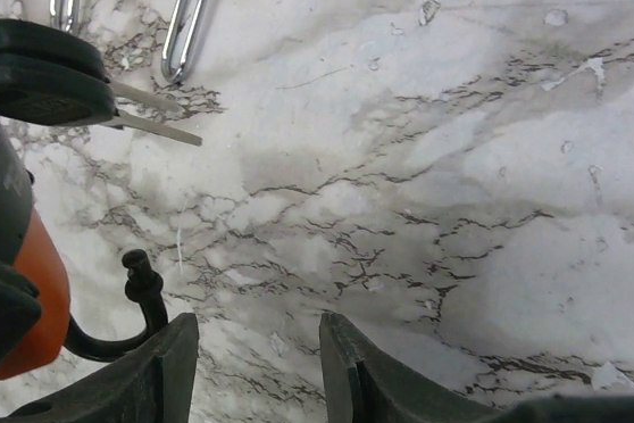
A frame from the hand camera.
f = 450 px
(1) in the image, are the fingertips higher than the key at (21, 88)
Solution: No.
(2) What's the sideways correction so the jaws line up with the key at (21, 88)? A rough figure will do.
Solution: Approximately 3 cm to the left.
